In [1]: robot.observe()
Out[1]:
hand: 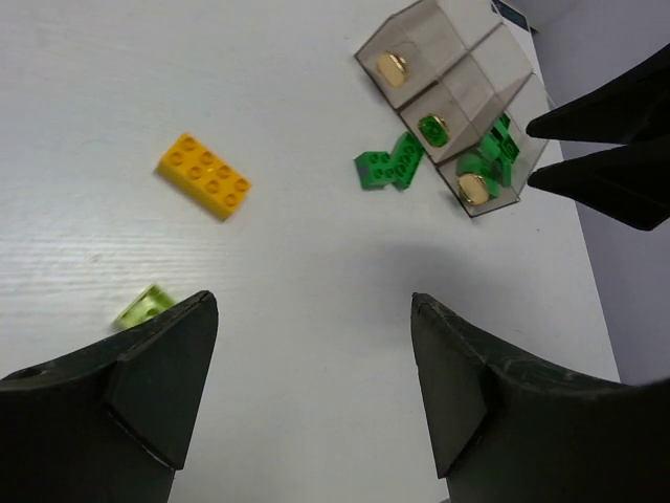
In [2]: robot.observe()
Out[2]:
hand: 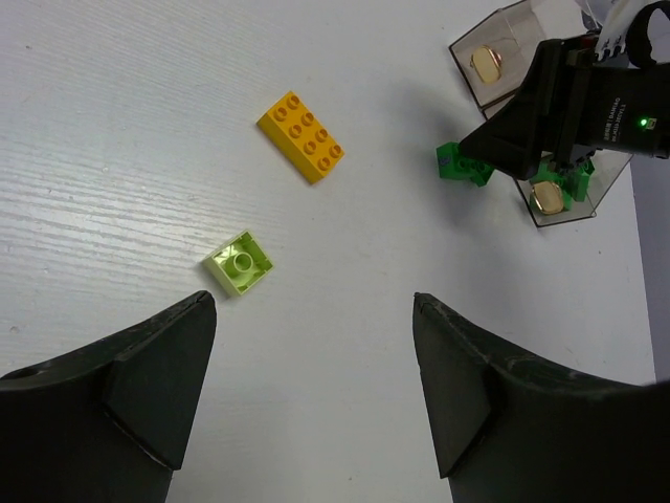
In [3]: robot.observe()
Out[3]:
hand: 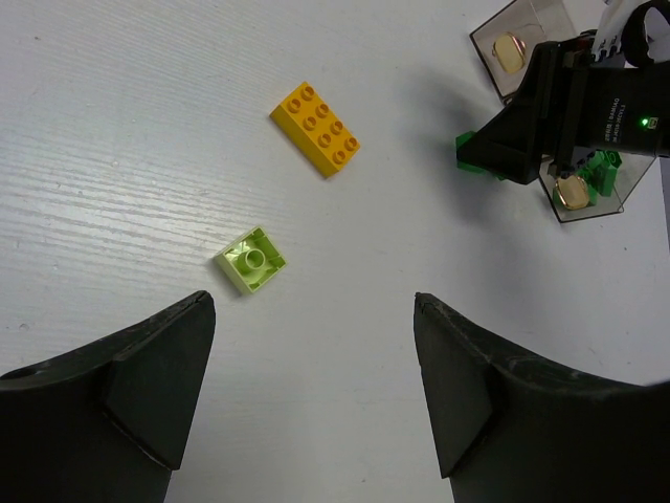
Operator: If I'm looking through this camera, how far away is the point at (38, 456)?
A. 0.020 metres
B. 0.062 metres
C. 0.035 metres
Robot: B
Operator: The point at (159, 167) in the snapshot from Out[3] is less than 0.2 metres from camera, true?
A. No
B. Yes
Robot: A
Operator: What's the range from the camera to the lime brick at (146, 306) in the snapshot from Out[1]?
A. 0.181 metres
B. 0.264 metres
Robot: B
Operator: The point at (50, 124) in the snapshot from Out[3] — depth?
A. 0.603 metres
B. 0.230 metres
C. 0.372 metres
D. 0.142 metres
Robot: B
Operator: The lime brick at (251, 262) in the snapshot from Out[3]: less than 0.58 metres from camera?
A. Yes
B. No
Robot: A
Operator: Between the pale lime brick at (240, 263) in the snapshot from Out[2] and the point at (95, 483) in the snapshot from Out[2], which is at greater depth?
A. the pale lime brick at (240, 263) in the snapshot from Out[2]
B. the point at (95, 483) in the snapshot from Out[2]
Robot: A
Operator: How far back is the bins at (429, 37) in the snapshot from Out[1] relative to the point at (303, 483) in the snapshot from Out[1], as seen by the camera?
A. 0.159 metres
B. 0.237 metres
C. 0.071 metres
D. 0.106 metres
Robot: B
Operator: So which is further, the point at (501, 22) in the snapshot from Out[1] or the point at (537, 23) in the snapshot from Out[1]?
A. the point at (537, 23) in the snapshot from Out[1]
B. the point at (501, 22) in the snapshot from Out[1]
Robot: A
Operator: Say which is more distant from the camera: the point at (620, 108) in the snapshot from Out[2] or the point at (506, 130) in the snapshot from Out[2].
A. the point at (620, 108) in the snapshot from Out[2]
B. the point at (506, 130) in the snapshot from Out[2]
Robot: B
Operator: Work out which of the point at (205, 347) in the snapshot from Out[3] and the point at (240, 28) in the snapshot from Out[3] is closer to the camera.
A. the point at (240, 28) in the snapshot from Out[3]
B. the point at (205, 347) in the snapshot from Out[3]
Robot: B
